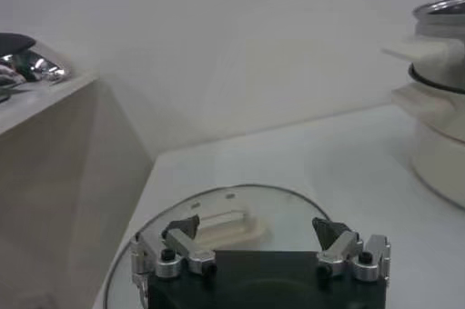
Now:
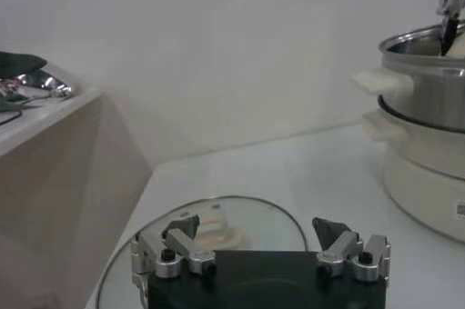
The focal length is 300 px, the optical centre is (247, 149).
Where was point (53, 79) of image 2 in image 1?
[44, 61]
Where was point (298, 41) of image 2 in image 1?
[310, 18]
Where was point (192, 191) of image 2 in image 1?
[200, 180]
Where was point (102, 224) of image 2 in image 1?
[100, 220]
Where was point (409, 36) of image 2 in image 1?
[444, 4]
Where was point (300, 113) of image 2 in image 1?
[311, 96]
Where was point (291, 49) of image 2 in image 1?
[302, 27]
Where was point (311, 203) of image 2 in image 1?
[333, 190]
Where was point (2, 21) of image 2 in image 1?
out of view
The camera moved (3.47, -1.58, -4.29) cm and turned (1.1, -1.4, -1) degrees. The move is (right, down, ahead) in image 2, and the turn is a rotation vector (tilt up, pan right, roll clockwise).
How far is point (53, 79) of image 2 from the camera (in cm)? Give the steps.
Match in image 1: (44, 61)
Lens distortion: small
With the camera's turn undone = (44, 61) rotated by (-1.1, 1.4, 1) degrees = (57, 65)
Parallax in y = 65 − 79 = -14 px
Pixels from centre = 65 − 149 = -84 px
Depth = (focal length × move down − pixels from centre × move ahead) ÷ parallax = (300 × (-1.58) − (-84) × (-4.29)) ÷ (-14) = (-474 − 360.36) ÷ (-14) = -834.36 ÷ (-14) = 59.6 cm
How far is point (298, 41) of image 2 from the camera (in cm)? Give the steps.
Match in image 1: (310, 18)
Lens distortion: small
With the camera's turn undone = (310, 18) rotated by (-1.1, 1.4, 1) degrees = (319, 25)
Parallax in x = 319 − 298 = 21 px
Pixels from centre = 319 − 247 = 72 px
Depth = (focal length × move right − pixels from centre × move ahead) ÷ parallax = (300 × 3.47 − 72 × (-4.29)) ÷ 21 = (1041 − (-308.88)) ÷ 21 = 1349.88 ÷ 21 = 64.3 cm
